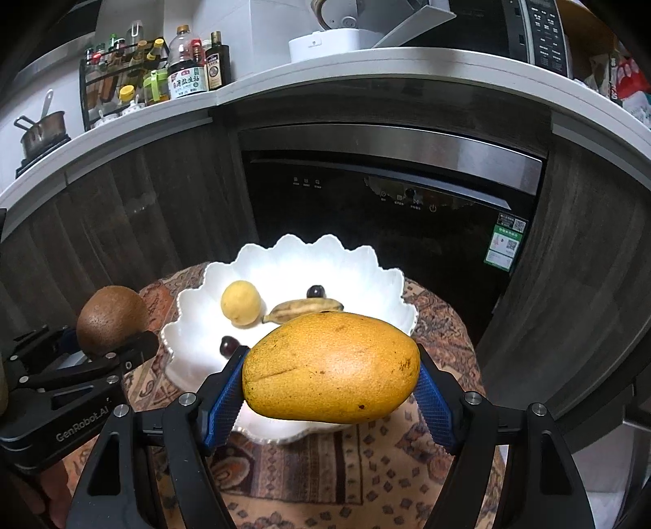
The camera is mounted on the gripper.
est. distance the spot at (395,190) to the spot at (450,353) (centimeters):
25.1
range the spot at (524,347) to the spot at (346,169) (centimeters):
46.2
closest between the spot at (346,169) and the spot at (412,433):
spot at (412,433)
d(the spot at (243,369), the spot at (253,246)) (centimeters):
28.9
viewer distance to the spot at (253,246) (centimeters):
36.2
